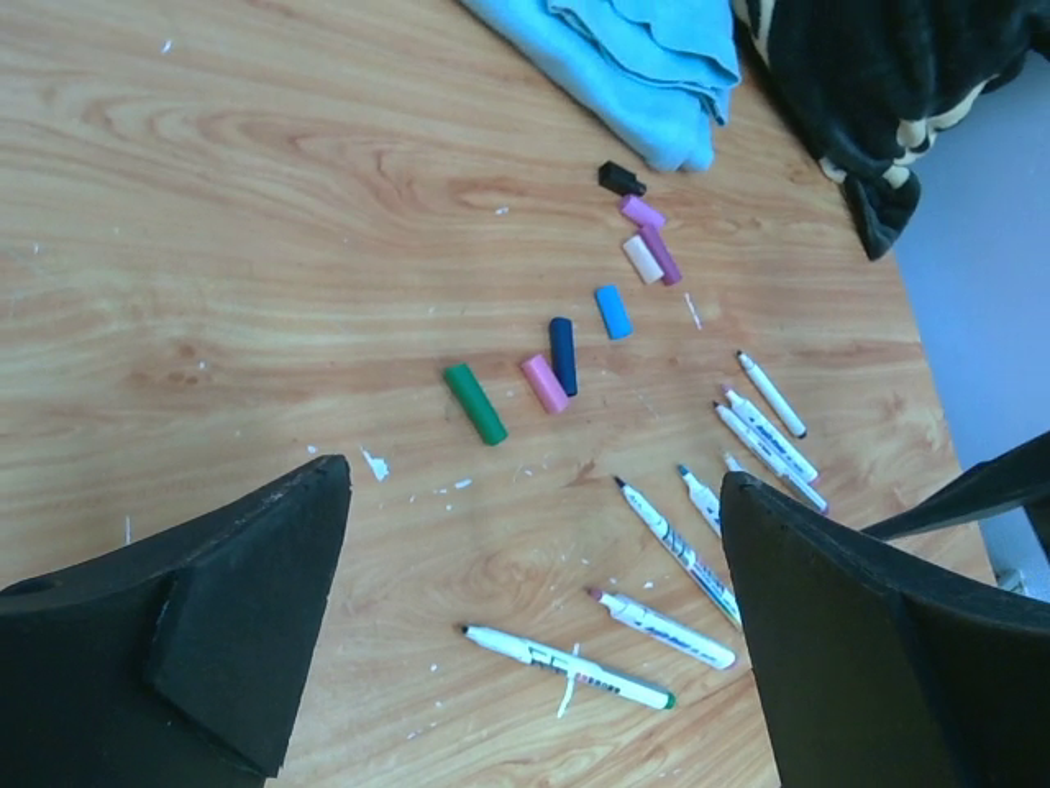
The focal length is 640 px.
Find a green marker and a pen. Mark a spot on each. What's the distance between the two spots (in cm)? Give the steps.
Green marker: pixel (461, 378), depth ≈ 29.6 cm
Pen: pixel (522, 649), depth ≈ 28.3 cm
Difference across the image ≈ 12.4 cm
Depth difference = 29.6 − 28.3 = 1.3 cm
Distance = √(difference across the image² + depth difference²) = √(12.4² + 1.3²) = 12.5 cm
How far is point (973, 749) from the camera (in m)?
0.064
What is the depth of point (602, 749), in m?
0.305
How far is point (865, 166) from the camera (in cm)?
60.2
